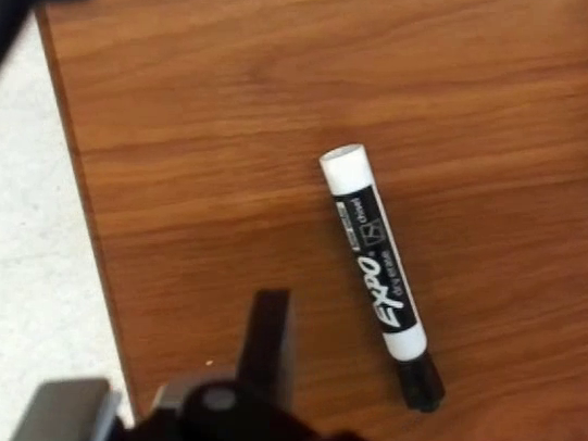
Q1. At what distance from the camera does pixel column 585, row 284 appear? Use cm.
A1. around 34.0 cm

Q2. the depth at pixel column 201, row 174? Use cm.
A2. around 32.8 cm

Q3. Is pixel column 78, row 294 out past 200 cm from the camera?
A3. no

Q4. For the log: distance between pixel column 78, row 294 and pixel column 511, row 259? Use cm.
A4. around 90.9 cm

